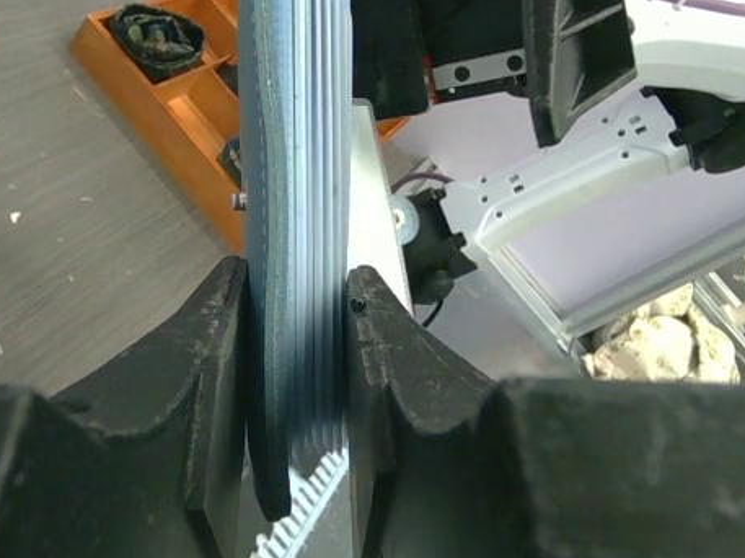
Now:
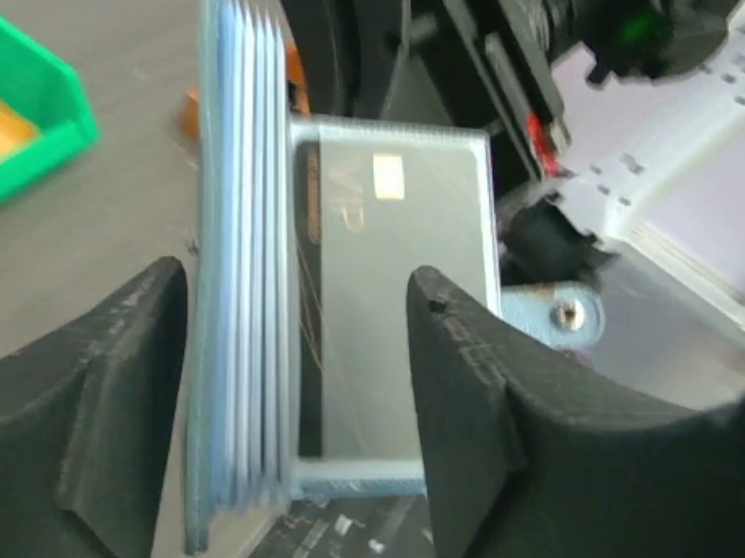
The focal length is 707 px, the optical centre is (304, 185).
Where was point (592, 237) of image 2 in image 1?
[461, 239]
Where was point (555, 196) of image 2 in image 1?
[440, 192]
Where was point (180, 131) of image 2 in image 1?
[68, 52]
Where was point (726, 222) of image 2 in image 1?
[562, 243]
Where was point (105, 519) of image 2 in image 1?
on the gripper
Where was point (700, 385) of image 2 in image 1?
hidden
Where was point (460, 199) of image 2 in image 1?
moved
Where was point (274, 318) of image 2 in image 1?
moved
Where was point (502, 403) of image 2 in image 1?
on the gripper
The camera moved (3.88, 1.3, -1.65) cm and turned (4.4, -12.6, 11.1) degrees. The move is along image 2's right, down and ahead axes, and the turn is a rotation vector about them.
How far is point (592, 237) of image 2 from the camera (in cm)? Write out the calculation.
Same point in image 1: (461, 239)
Lens distortion: small
Without the rotation = (461, 239) rotated by (-4.4, 12.6, -11.1) degrees = (650, 250)
Shift in x = 650 - 592 = 58 px
Pixels from centre = 650 - 304 = 346 px
Depth = (focal length * move right - pixels from centre * move ahead) / shift = (707 * 3.88 - 346 * (-1.65)) / 58 = (2743.16 - (-570.9)) / 58 = 3314.06 / 58 = 57.1 cm
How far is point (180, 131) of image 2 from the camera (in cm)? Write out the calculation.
Same point in image 1: (68, 52)
Lens distortion: small
Without the rotation = (68, 52) rotated by (-4.4, 12.6, -11.1) degrees = (217, 143)
Shift in x = 217 - 180 = 37 px
Pixels from centre = 217 - 304 = -87 px
Depth = (focal length * move right - pixels from centre * move ahead) / shift = (707 * 3.88 - (-87) * (-1.65)) / 37 = (2743.16 - 143.55) / 37 = 2599.61 / 37 = 70.3 cm
